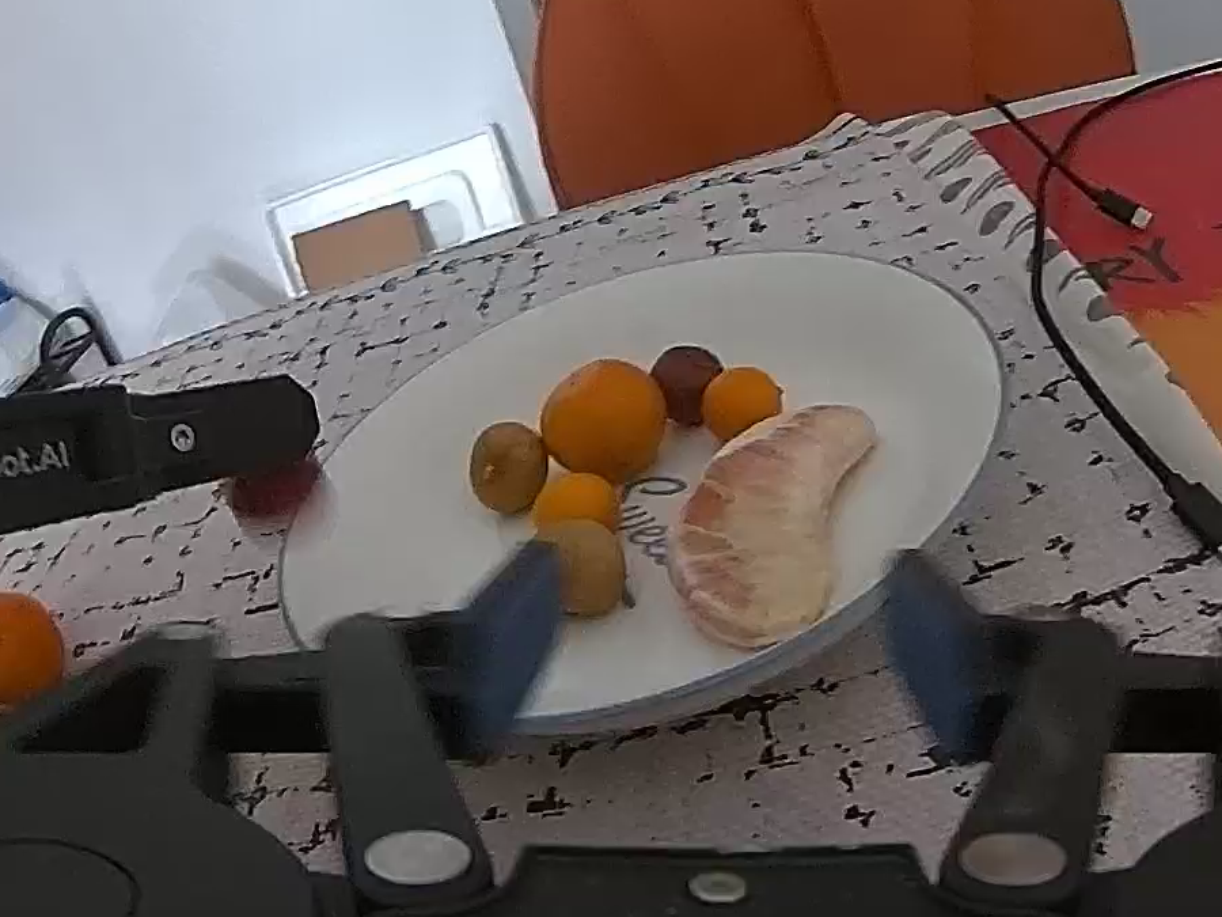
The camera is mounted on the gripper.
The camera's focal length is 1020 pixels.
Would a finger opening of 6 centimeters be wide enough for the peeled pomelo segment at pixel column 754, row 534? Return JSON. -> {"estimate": true}
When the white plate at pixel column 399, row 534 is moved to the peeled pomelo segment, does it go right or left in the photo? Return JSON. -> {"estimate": "right"}
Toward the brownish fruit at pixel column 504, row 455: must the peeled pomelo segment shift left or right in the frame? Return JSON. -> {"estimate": "left"}
